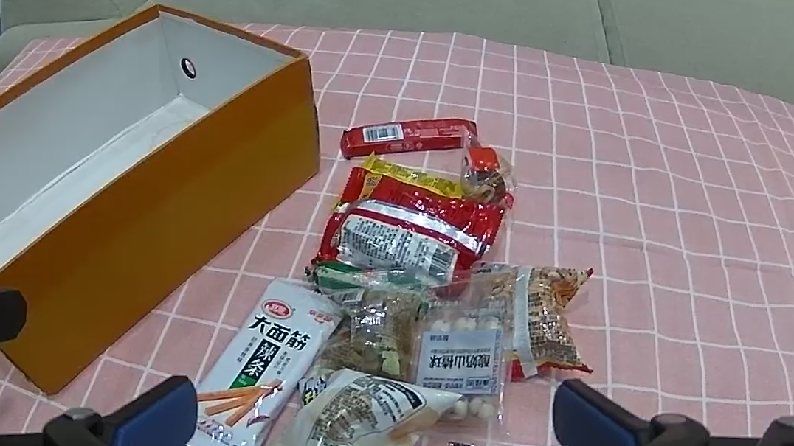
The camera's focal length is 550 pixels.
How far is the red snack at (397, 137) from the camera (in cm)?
49.8
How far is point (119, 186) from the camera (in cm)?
30.5
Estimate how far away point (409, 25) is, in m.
0.66
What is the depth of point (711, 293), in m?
0.38
